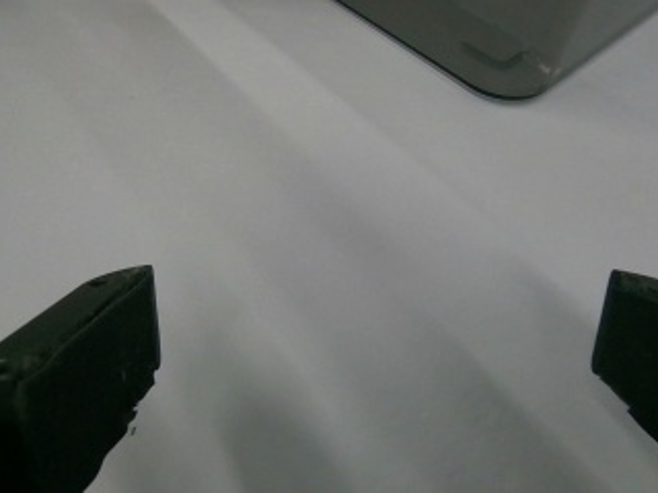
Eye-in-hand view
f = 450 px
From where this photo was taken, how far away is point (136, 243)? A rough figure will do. 14 cm.
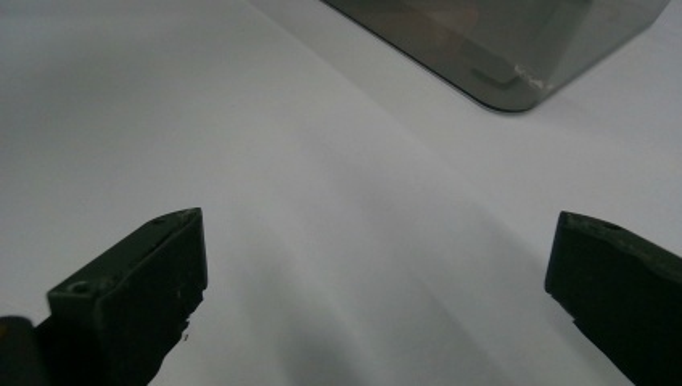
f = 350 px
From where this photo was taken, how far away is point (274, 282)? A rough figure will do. 13 cm.
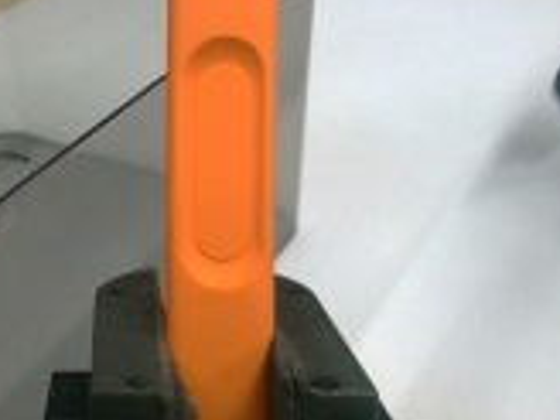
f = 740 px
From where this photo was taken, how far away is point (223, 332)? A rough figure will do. 9 cm.
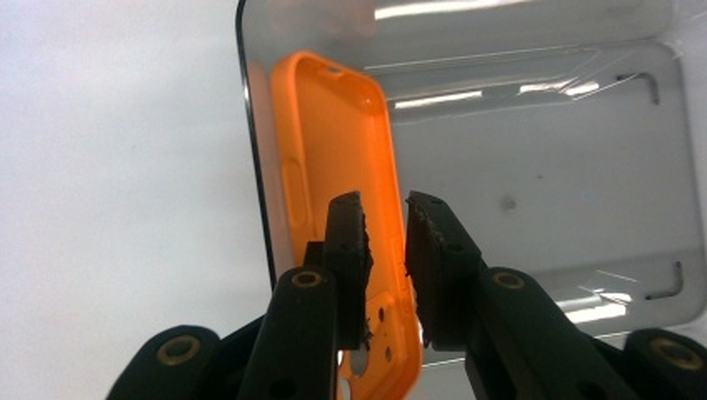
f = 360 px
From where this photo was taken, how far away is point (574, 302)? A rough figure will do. 20 cm.
